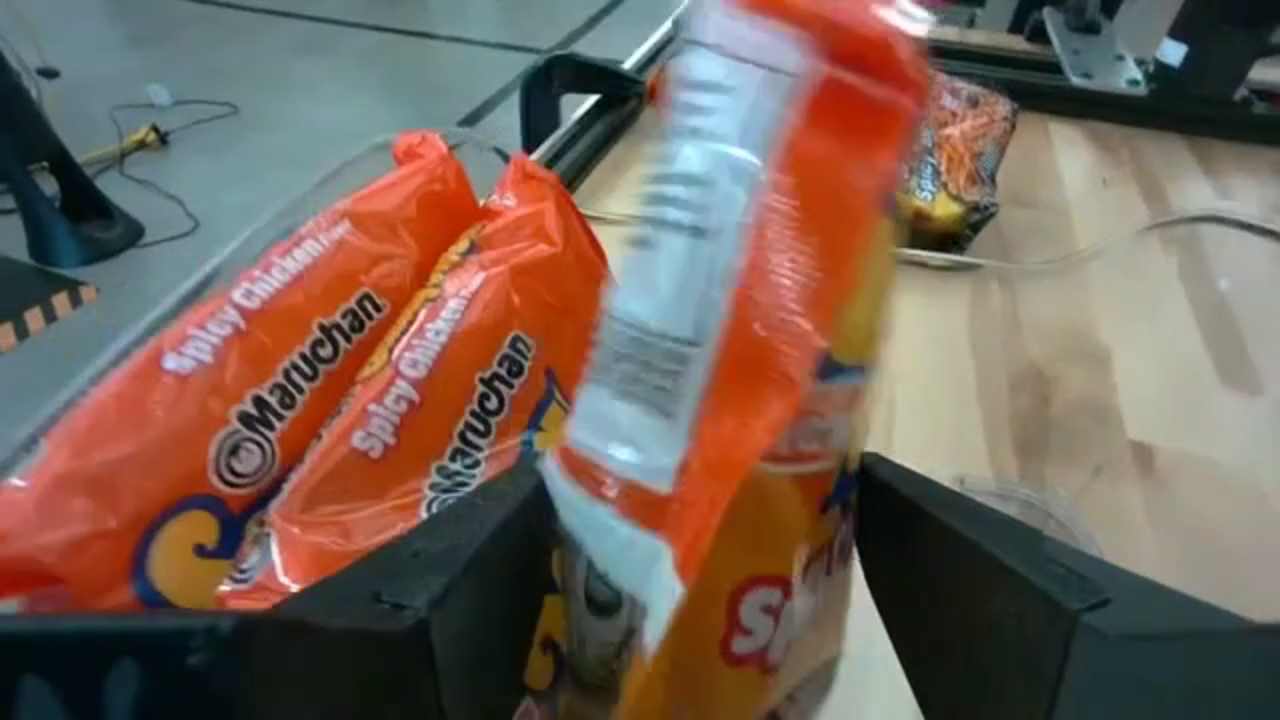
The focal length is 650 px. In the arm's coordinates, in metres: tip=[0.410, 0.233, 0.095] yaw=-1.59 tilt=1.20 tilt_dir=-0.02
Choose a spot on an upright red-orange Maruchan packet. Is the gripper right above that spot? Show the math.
Upright red-orange Maruchan packet: pixel (741, 343)
Spot straight below the gripper: (705, 478)
Gap right in the picture ≈ 0.001 m
Gap up in the picture ≈ -0.009 m (measured parallel to the ground, though from here the point appears above the landing spot)
Picture right, in the arm's axes = (cos(yaw), sin(yaw)) = (cos(-1.59), sin(-1.59)) = (-0.019, -1.000)
Picture up, in the arm's axes = (-sin(yaw), cos(yaw)) = (1.000, -0.019)
Move = gap right × picture right + gap up × picture up = 0.001 × (-0.019, -1.000) + (-0.009) × (1.000, -0.019) = (-0.009, -0.001) m
Target = tip + move = (0.410, 0.233) + (-0.009, -0.001) = (0.401, 0.232) m
Length of the move = √((-0.009)² + (-0.001)²) = 0.009 m
Lined up (within 0.02 m)? 0.009 < 0.02, so yes
